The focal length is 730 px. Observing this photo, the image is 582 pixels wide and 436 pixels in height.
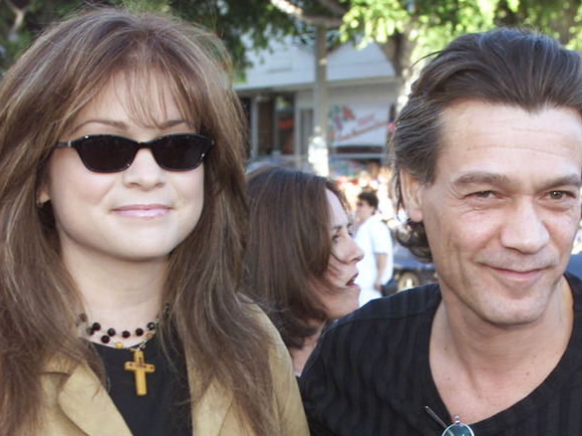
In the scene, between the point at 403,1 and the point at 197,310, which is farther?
the point at 403,1

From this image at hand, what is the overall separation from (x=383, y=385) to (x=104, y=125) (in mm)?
1046

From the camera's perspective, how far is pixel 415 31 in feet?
36.6

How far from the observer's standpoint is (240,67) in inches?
576

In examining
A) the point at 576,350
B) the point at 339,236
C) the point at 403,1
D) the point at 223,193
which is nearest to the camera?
the point at 576,350

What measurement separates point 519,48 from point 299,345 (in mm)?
1595

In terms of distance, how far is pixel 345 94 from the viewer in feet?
62.9

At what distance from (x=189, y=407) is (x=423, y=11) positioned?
31.0ft

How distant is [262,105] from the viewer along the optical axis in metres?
21.9

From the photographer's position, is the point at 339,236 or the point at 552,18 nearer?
the point at 339,236

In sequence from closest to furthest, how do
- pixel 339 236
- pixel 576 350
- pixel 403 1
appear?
pixel 576 350 < pixel 339 236 < pixel 403 1

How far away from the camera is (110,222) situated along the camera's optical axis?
1.79m

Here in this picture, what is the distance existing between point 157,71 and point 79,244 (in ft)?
1.62

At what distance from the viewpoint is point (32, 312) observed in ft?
5.92

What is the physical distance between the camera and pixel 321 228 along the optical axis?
3172mm

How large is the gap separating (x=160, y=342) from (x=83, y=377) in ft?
0.87

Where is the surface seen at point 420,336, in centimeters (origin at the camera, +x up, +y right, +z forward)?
(-35, 38, 215)

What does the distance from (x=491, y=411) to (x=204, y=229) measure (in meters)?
0.97

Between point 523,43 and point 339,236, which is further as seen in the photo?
point 339,236

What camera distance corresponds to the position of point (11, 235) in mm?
1859

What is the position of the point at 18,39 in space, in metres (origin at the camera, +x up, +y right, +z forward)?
(4.21, -6.41, 17.27)

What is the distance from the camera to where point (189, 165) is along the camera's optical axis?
191 centimetres

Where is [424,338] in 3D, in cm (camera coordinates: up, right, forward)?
(-36, 39, 213)
